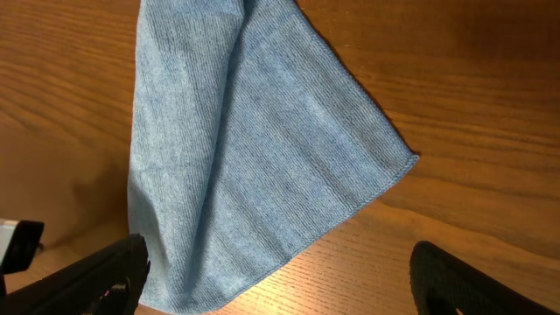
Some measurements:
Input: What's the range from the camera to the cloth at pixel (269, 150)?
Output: 23.0 centimeters
